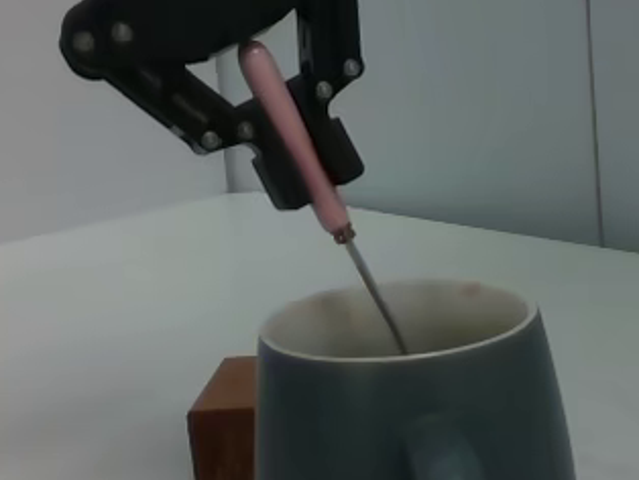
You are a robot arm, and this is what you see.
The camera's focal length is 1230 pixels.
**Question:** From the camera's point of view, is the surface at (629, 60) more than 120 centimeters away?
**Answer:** no

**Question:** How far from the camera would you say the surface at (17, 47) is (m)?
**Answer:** About 0.93 meters from the camera.

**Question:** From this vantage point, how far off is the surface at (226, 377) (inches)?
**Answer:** Roughly 19 inches from the viewpoint.

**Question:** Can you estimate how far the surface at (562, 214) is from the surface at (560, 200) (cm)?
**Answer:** Just about 1 centimeter.

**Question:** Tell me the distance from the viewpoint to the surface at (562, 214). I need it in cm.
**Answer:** Depth: 78 centimeters.

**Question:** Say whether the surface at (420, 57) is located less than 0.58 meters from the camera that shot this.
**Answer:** no

